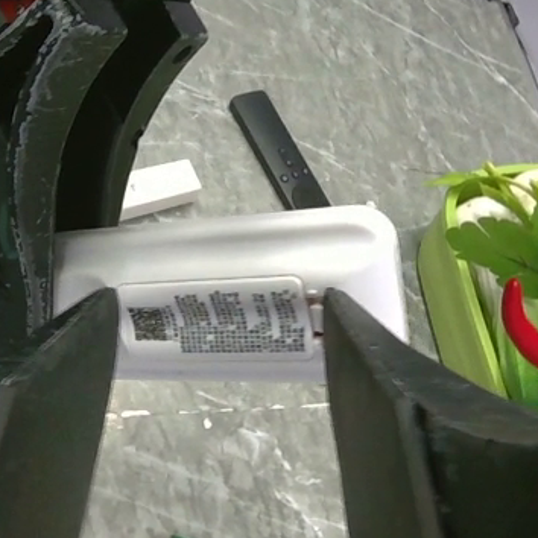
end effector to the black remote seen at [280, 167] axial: 30.0 centimetres
